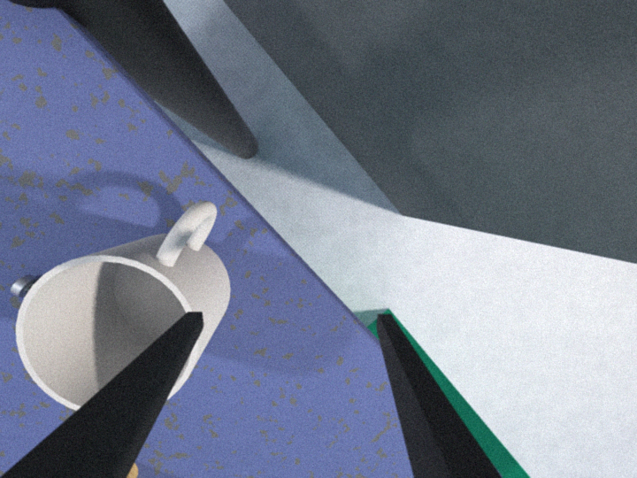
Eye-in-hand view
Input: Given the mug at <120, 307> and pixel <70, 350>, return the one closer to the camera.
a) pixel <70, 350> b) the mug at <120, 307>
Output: a)
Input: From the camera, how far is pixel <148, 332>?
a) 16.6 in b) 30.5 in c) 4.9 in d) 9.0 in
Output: d)
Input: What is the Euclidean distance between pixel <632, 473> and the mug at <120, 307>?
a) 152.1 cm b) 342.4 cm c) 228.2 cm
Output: c)
